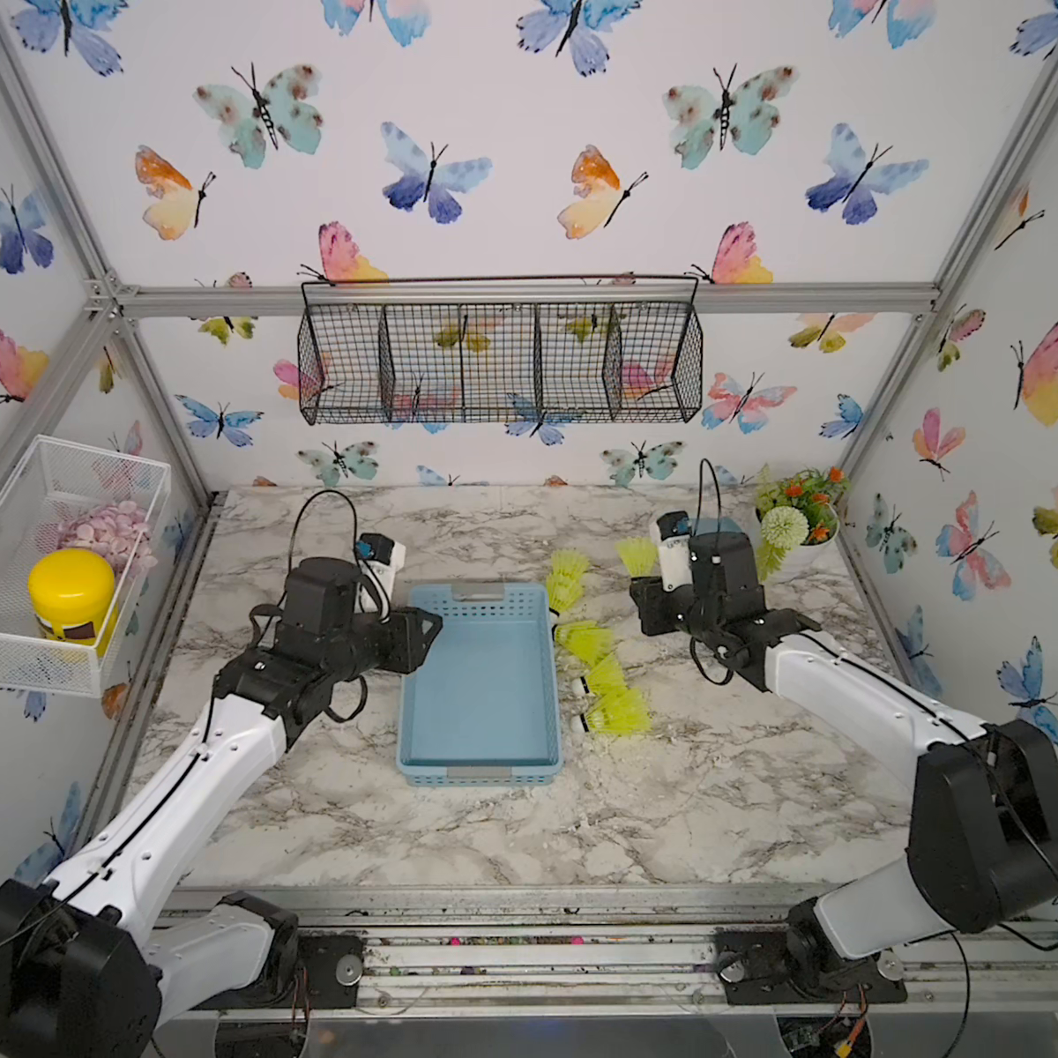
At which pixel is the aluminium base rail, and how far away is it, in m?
(610, 950), 0.775 m
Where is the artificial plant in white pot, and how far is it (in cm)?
(798, 510), 99.8 cm
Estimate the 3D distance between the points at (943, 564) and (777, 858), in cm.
49.6
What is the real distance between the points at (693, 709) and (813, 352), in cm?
58.9
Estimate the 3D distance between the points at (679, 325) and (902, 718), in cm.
65.0
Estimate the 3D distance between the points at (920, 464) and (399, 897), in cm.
98.8
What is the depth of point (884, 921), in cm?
56.8
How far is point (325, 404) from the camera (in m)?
1.001
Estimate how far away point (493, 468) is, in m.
1.232
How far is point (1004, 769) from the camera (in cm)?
48.4
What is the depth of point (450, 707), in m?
0.958
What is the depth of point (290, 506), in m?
1.226
